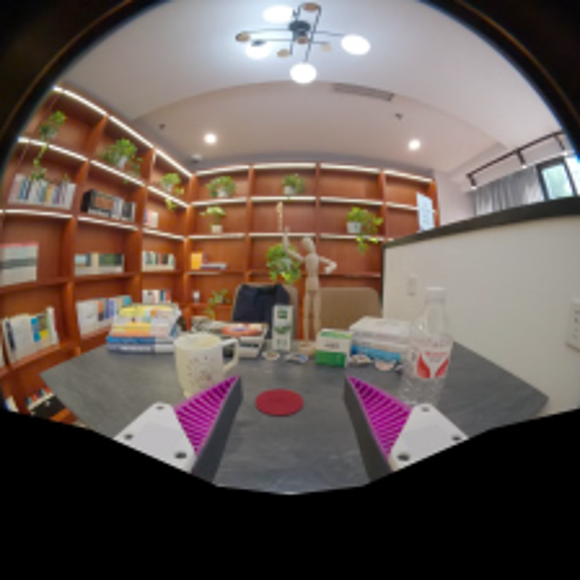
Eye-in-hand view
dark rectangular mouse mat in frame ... False.
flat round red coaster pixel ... <278, 402>
